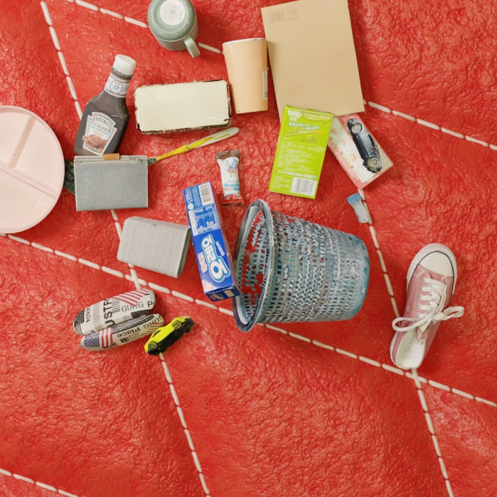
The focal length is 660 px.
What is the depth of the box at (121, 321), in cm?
123.7
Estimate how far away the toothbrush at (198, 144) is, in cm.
120.6
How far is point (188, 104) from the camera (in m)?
1.13
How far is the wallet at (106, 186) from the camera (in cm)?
118.7
